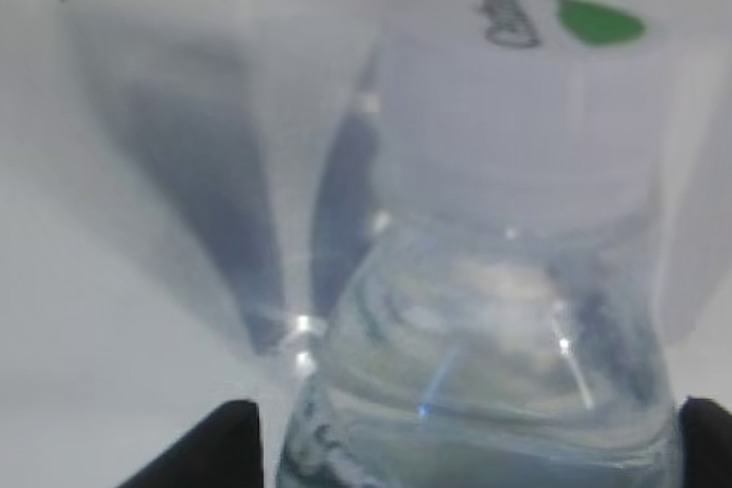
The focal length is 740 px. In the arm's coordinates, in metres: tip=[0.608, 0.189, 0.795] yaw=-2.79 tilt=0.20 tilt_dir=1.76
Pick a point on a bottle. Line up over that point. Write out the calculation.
Bottle: pixel (499, 422)
Where the gripper would land: (469, 408)
Offset right in the image ≈ 0.004 m
Offset up in the image ≈ -0.003 m
Image right, in the arm's axes = (cos(yaw), sin(yaw)) = (cos(-2.79), sin(-2.79)) = (-0.939, -0.344)
Image up, in the arm's axes = (-sin(yaw), cos(yaw)) = (0.344, -0.939)
Move = offset right · image right + offset up · image up = 0.004 · (-0.939, -0.344) + (-0.003) · (0.344, -0.939) = (-0.005, 0.001) m
Target = tip + move = (0.608, 0.189) + (-0.005, 0.001) = (0.603, 0.190) m
Length of the move = √((-0.005)² + 0.001²) = 0.005 m
Lined up before moving (within 0.02 m)? 0.005 < 0.02, so yes
